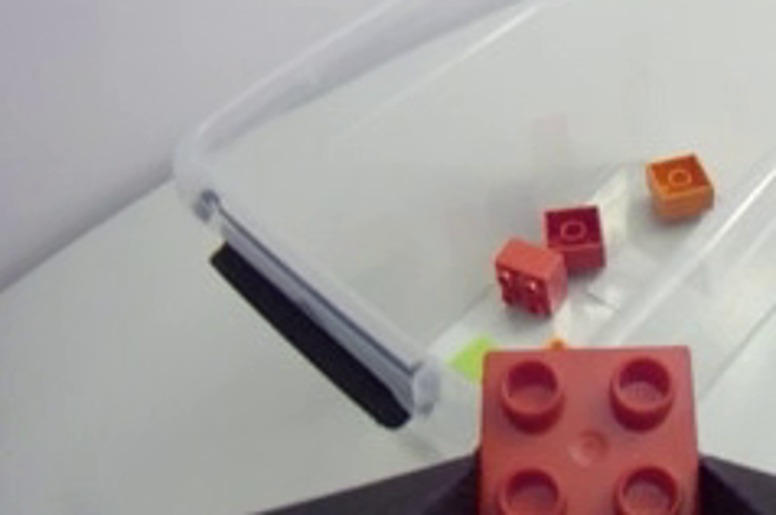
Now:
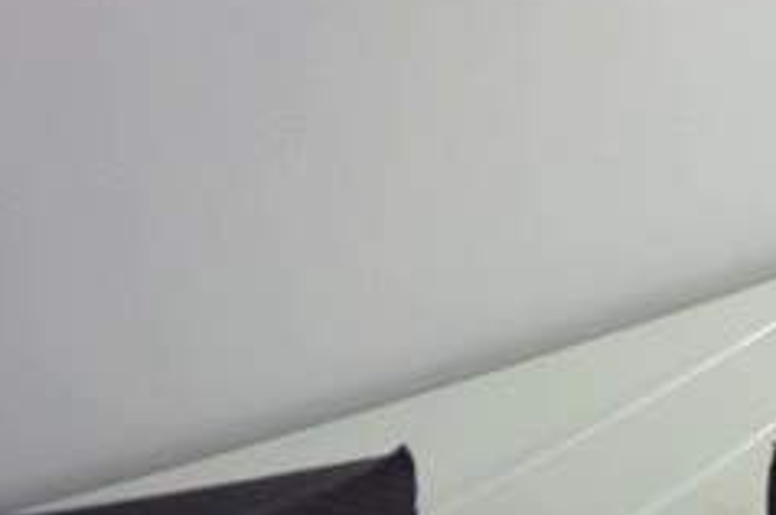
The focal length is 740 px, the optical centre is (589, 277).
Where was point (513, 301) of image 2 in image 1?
[356, 16]
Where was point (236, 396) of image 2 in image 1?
[141, 141]
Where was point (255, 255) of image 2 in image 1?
[148, 9]
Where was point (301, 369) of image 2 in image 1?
[192, 105]
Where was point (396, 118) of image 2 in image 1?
out of view
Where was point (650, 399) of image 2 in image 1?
out of view
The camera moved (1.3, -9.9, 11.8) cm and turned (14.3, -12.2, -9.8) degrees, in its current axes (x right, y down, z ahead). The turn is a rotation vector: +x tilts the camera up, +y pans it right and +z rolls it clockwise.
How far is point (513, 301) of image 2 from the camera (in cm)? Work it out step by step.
In image 1: (356, 16)
Lens distortion: too large to triangulate
Depth by eye ≈ 49.0 cm
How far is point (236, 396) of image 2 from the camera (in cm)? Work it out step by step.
In image 1: (141, 141)
Lens distortion: too large to triangulate
Depth by eye ≈ 44.4 cm
